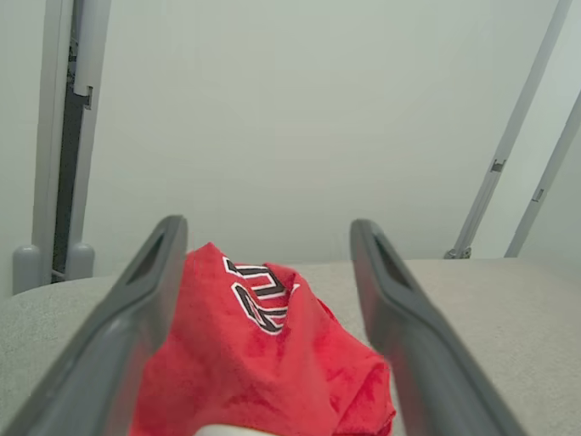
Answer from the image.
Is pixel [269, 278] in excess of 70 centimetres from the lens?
no
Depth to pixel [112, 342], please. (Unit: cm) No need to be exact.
Pixel [112, 342] sits about 7 centimetres away.
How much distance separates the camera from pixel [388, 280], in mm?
84 millimetres from the camera.
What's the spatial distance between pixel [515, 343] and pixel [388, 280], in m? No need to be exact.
Just about 0.48 metres.
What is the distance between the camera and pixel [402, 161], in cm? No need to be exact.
It's about 96 centimetres away.
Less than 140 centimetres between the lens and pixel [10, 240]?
yes
